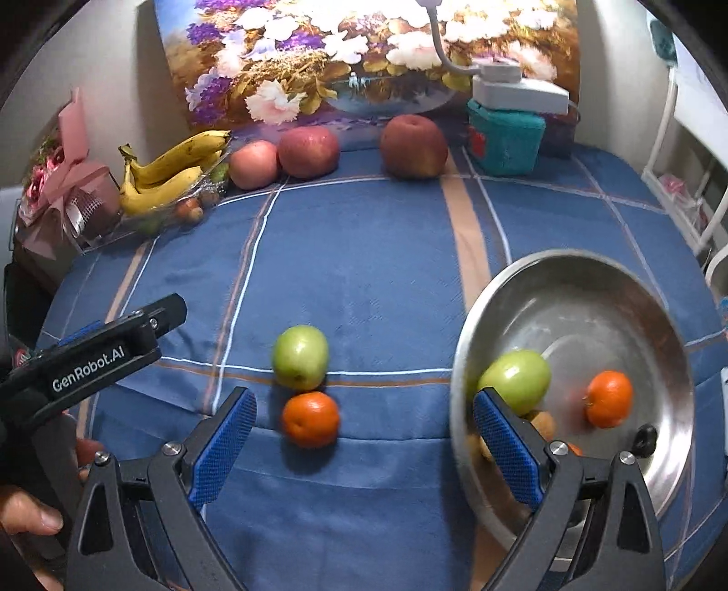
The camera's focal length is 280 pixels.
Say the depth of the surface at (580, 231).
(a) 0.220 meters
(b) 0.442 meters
a

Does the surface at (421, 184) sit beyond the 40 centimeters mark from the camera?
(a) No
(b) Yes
a

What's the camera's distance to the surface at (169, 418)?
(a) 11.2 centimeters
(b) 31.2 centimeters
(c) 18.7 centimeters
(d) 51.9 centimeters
c

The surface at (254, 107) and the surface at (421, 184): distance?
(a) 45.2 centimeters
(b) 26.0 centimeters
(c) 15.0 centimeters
b

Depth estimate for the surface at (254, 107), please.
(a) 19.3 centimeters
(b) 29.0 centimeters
b

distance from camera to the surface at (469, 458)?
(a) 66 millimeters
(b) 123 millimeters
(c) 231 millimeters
b

